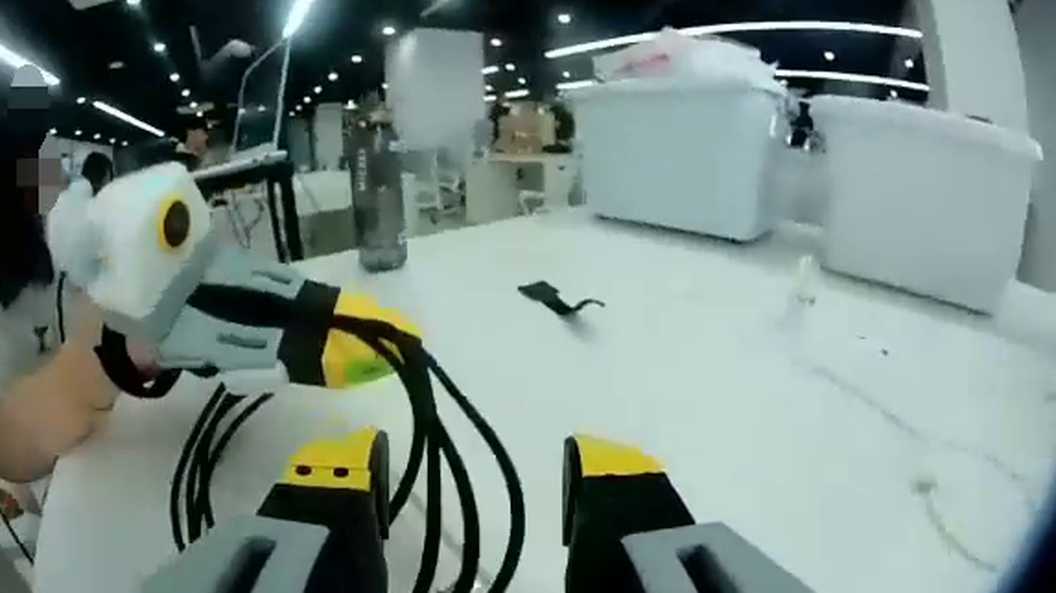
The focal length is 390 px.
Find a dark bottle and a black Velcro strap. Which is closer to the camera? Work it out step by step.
Dark bottle: pixel (375, 148), depth ≈ 47.0 cm
Black Velcro strap: pixel (542, 293), depth ≈ 41.7 cm
Compare the depths: 41.7 < 47.0
Answer: black Velcro strap
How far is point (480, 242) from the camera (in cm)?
65.1
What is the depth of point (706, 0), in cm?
340.9
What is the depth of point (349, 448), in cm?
8.9
